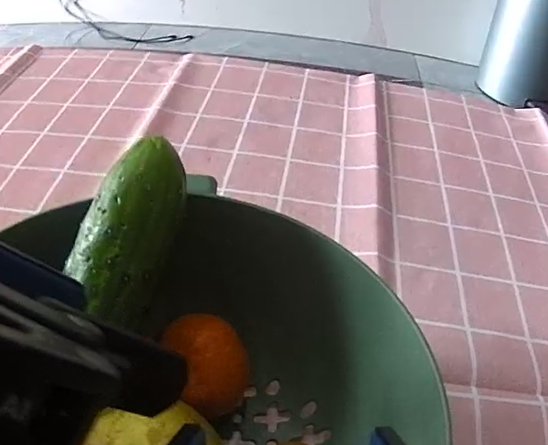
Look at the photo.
how far apart the surface at [351, 137] and the surface at [61, 161]
~22 centimetres
Depth of the surface at [236, 83] from the viewer?
~50 centimetres
depth from camera for the surface at [109, 20]
~166 centimetres
